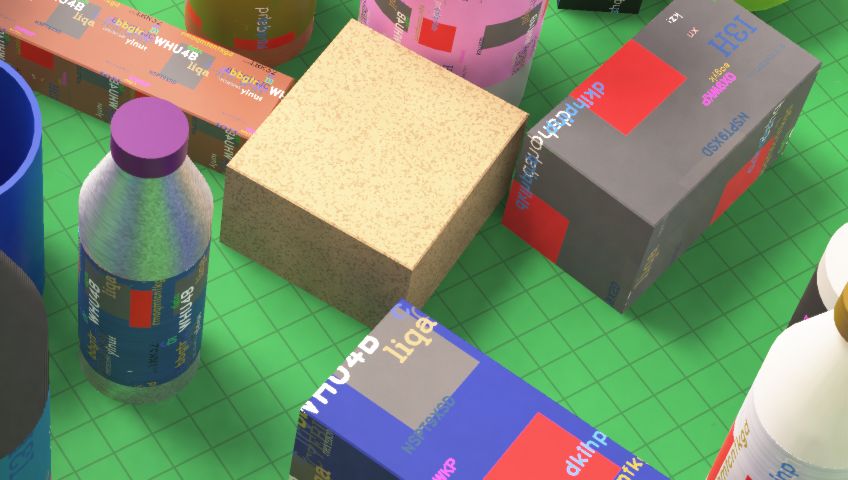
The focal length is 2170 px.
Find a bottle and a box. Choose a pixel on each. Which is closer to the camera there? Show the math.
Bottle: at (143, 257), depth ≈ 86.0 cm
Box: at (657, 145), depth ≈ 98.2 cm
Depths: 86.0 < 98.2
Closer to the camera: bottle
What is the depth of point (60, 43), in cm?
101.7
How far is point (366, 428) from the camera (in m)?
0.884
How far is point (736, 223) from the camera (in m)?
1.054
